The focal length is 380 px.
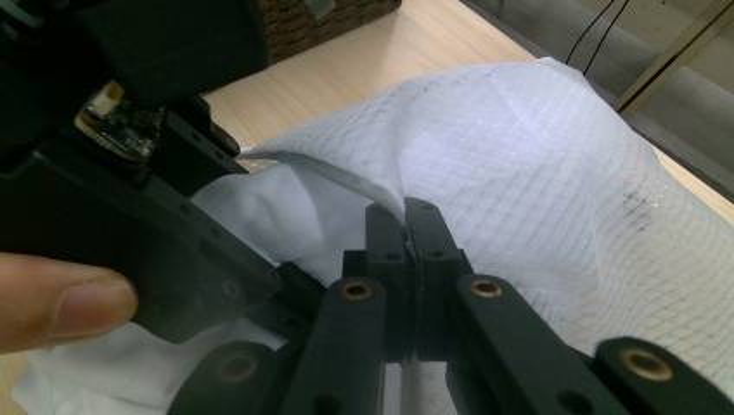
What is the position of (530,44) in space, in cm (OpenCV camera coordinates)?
(65.4, -65.0, 149.2)

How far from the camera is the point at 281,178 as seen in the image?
0.14 meters

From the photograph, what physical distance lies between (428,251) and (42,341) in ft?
0.26

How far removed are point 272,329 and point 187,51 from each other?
97mm

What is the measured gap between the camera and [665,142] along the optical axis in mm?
1291

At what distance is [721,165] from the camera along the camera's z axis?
1.24 metres

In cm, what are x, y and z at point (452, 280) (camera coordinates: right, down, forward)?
(2.2, 1.9, 9.6)

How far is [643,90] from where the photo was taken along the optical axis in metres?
1.21

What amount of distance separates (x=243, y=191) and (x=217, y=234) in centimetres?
5.3

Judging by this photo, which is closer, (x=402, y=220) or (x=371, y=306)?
(x=371, y=306)

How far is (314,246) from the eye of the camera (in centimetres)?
13.2

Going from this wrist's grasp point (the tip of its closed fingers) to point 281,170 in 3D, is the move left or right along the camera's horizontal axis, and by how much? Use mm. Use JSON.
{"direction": "left", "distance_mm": 40}

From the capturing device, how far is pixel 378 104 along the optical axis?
15.4cm

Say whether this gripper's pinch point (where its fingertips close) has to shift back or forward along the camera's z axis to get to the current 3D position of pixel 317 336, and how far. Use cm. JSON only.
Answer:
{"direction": "back", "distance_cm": 4.1}

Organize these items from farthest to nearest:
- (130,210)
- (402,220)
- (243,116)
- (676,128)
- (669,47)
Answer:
1. (676,128)
2. (669,47)
3. (243,116)
4. (402,220)
5. (130,210)

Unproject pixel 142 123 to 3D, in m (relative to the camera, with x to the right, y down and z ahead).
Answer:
(-0.042, -0.016, 0.070)

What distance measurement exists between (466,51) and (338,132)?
0.28 metres

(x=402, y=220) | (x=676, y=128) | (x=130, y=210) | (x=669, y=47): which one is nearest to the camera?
(x=130, y=210)

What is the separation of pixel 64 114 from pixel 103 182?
1.2 centimetres

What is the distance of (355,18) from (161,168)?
30.3 cm

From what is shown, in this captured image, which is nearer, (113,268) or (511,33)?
(113,268)

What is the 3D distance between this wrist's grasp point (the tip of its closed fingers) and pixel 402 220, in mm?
9

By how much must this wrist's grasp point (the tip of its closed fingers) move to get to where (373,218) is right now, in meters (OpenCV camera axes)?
(-0.007, -0.003, 0.008)

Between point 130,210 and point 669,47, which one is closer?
point 130,210

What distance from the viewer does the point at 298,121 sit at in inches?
11.74

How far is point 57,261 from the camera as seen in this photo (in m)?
0.06

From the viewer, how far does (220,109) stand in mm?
294
